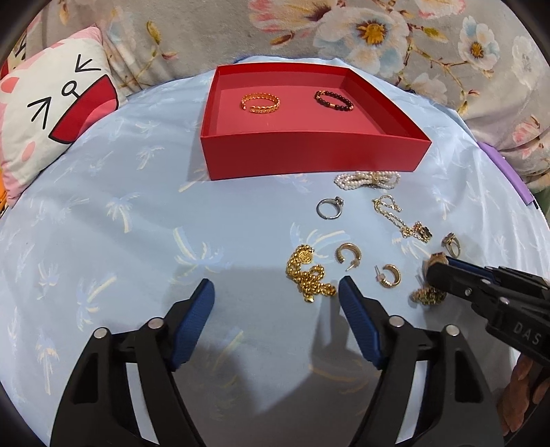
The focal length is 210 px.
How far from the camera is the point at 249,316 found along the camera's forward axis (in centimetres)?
11.3

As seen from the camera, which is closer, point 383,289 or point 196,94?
point 383,289

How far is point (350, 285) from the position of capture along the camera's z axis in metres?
0.102

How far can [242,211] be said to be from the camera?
0.538 ft

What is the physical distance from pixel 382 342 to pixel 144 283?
0.461 feet

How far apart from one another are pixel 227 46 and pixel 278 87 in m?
0.184

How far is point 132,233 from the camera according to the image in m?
0.144

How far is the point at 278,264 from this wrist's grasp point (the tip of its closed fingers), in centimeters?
1.0

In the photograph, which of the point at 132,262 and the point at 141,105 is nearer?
the point at 132,262

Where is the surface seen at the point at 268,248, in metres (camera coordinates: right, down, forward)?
(-0.004, 0.017, 0.144)

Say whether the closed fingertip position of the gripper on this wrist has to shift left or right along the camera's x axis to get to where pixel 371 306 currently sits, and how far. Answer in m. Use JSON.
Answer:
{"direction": "right", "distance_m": 0.044}

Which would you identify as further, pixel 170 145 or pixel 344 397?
pixel 170 145

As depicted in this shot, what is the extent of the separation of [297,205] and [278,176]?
0.039 metres

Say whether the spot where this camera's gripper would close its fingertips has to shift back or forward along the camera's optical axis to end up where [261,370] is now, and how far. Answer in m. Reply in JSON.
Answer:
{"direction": "back", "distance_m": 0.038}

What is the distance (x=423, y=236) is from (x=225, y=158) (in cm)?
18.8

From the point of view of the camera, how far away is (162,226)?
5.92 inches

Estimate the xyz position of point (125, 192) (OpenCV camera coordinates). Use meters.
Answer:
(-0.153, -0.031, 0.174)

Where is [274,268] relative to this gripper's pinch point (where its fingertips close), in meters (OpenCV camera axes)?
(-0.001, -0.006, 0.004)

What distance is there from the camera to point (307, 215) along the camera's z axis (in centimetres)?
16.5

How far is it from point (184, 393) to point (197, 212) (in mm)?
132

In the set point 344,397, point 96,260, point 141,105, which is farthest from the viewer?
point 141,105

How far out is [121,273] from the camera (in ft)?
0.396

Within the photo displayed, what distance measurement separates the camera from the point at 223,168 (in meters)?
0.178

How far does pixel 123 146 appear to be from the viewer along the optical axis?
0.233 m

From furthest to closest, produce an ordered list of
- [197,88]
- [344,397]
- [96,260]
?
[197,88] > [96,260] > [344,397]

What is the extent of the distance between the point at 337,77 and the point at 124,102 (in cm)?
47.1

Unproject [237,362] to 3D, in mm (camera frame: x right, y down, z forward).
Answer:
(-20, 75, 95)
